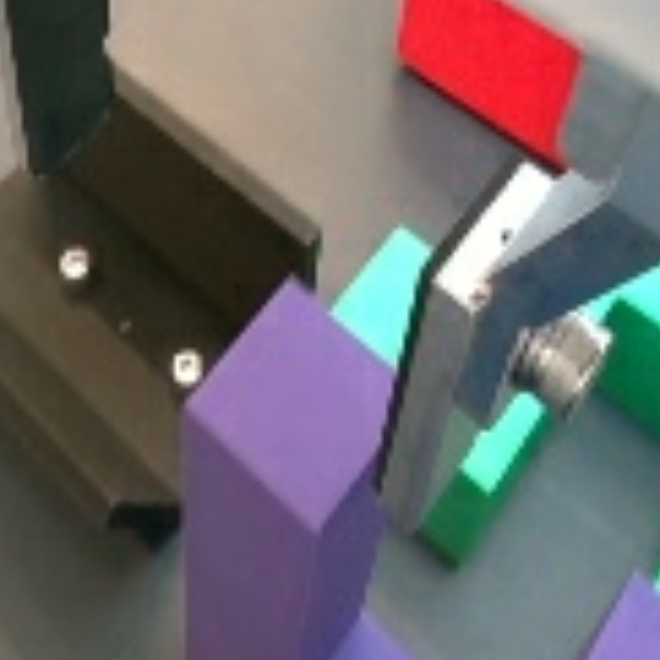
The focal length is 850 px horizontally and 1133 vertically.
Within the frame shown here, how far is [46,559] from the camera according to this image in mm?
235

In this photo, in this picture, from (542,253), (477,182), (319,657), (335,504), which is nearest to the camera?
(542,253)

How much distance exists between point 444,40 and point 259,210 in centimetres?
12.9

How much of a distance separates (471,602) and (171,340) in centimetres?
11.0

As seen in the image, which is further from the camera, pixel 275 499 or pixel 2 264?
pixel 2 264

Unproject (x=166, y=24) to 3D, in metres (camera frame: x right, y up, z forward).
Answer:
(-0.070, 0.096, 0.365)

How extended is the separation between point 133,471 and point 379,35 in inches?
7.87

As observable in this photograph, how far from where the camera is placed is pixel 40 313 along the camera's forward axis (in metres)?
0.27

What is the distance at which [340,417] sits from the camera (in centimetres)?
15.0

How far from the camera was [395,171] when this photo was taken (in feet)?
1.09

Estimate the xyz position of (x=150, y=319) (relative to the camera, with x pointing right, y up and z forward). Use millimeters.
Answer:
(-59, 3, 276)

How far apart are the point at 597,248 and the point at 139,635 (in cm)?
16.5

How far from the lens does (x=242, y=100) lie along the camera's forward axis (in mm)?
344

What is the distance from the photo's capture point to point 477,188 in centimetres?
33.3

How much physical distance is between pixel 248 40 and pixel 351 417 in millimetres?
239

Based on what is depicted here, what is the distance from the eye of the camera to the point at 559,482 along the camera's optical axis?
0.894 ft

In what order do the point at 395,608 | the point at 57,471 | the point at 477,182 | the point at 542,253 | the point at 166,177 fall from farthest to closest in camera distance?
the point at 477,182
the point at 166,177
the point at 395,608
the point at 57,471
the point at 542,253

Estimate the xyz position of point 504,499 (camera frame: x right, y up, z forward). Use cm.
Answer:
(5.1, -3.8, 26.2)

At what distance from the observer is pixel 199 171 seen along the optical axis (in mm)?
256

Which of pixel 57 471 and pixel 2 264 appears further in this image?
pixel 2 264

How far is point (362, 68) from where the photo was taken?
1.187ft

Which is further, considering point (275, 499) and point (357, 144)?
point (357, 144)

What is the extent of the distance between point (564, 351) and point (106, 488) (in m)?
0.13
